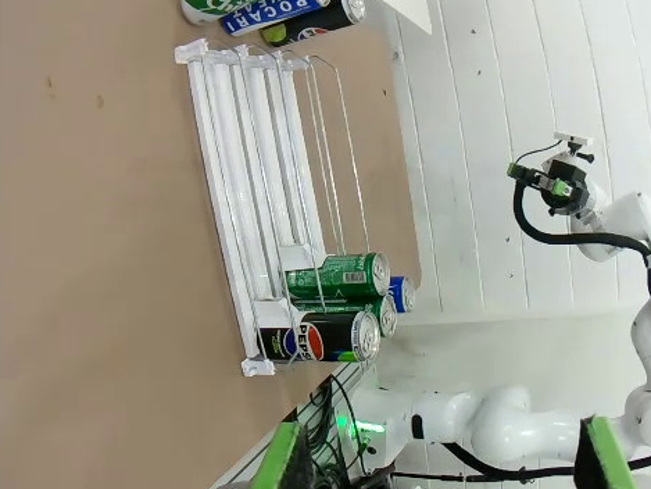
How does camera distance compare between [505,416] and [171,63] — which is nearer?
[171,63]

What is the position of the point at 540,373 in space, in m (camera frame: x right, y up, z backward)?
(0.872, -0.519, -1.870)

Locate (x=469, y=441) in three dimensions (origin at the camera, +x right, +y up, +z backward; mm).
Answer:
(293, -403, -950)

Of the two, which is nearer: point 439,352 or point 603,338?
point 603,338

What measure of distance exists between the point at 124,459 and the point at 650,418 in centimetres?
78.6

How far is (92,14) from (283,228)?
0.36 metres

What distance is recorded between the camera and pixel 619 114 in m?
1.61

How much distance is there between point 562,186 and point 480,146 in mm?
1141

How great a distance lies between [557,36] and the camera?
5.500 ft

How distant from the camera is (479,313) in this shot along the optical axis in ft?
6.58

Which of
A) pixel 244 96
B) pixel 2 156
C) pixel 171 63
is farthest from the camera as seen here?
pixel 244 96

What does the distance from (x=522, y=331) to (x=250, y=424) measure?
5.238 ft

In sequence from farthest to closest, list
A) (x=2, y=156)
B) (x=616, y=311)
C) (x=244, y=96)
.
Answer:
(x=616, y=311) → (x=244, y=96) → (x=2, y=156)

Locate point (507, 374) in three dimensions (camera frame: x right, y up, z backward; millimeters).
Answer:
(753, -538, -1948)

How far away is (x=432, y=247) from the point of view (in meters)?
2.07

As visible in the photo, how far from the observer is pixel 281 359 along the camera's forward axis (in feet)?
1.85

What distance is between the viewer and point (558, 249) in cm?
180.0

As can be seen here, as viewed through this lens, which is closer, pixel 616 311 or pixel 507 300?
pixel 616 311

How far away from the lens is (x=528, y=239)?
6.102 ft

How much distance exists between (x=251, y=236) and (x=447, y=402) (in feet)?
2.08

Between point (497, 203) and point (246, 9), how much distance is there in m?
1.55

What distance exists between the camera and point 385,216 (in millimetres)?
988

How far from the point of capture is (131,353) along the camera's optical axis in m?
0.43
